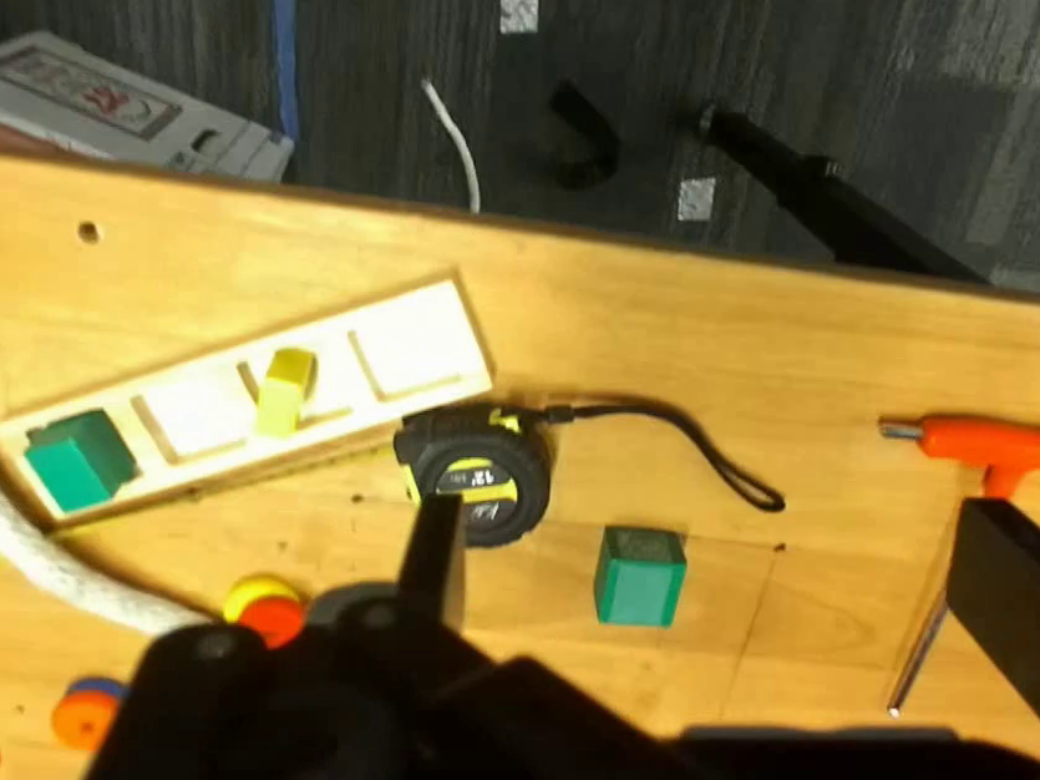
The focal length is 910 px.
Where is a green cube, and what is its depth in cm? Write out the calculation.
Location: (640, 576)
Edges: (636, 625), (644, 527)
Apparent size = sqrt((644 - 636)**2 + (625 - 527)**2) = 98 px
Real size ~ 4.8 cm
Depth = focal length * real size / apparent size = 910 * 4.8 / 98 = 44.6 cm
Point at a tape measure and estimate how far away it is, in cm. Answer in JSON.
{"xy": [481, 476], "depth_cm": 39.6}
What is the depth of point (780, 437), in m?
0.432
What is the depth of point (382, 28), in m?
1.158
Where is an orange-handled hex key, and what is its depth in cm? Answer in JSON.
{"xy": [998, 442], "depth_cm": 41.9}
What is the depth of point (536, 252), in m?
0.386
